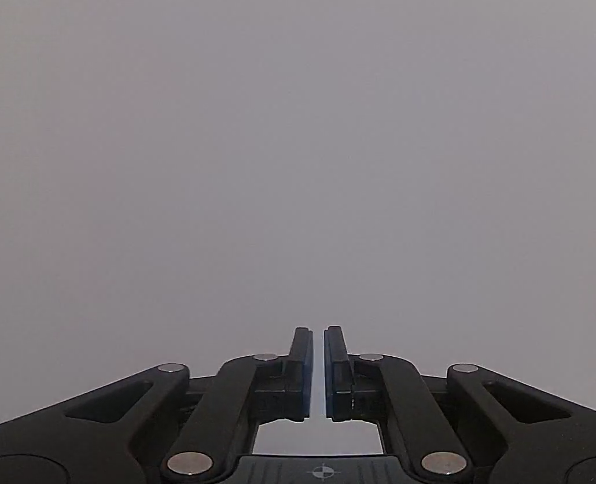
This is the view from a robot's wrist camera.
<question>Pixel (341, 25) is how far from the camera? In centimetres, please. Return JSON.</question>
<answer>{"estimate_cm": 35.5}</answer>
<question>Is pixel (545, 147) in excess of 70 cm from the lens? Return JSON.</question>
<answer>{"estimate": false}</answer>
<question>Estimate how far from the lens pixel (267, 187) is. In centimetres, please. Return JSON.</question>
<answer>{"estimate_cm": 37.5}</answer>
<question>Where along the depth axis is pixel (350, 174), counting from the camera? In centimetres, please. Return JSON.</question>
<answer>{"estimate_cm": 37.3}</answer>
